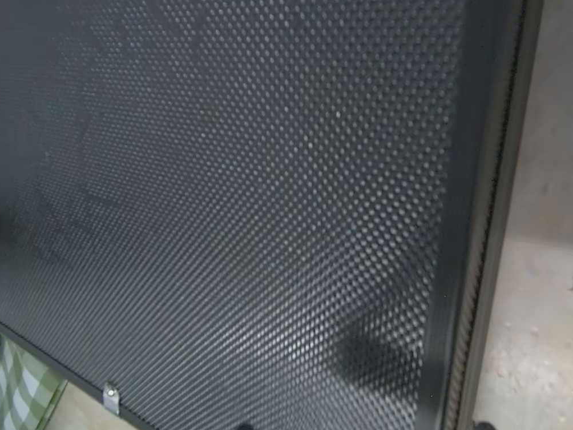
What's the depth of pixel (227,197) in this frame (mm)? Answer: 122 mm
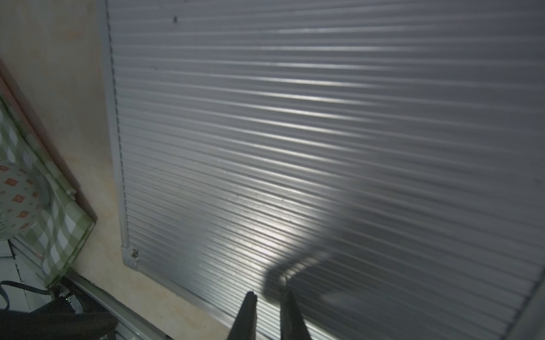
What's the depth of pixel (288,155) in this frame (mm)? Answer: 72 mm
